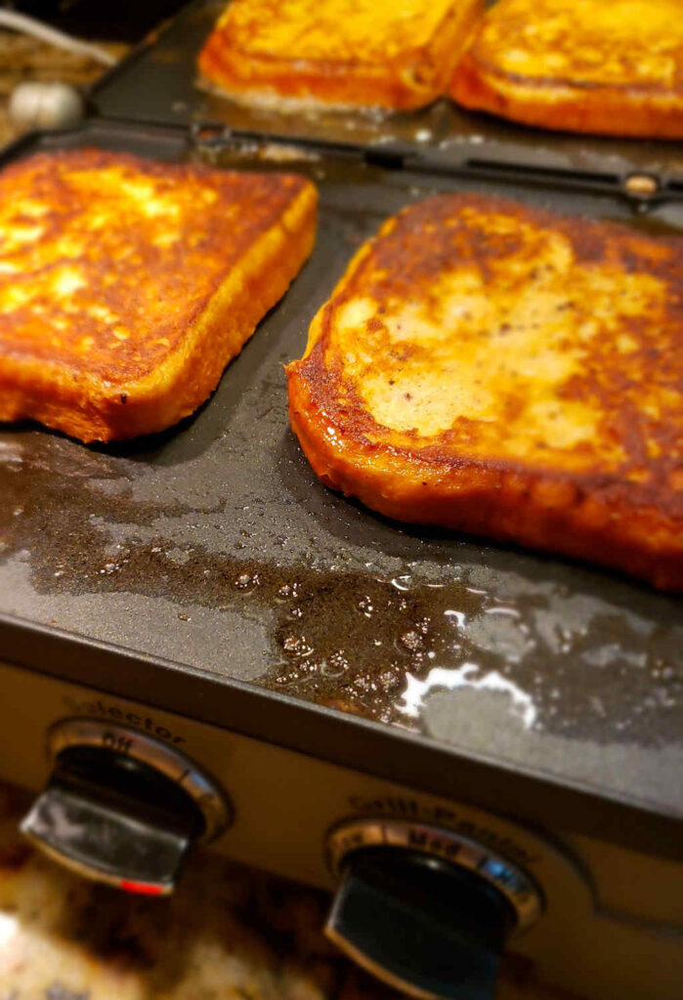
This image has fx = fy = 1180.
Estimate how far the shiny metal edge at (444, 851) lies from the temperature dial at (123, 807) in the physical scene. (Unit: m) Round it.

0.08 m.

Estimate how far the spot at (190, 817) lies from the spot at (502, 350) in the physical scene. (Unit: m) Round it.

0.14 m.

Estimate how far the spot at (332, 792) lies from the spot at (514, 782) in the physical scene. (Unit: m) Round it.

0.04 m.

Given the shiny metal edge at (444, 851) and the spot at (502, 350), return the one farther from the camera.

The spot at (502, 350).

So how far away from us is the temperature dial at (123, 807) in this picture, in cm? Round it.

28 cm.

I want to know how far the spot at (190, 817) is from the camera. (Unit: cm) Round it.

28 cm.

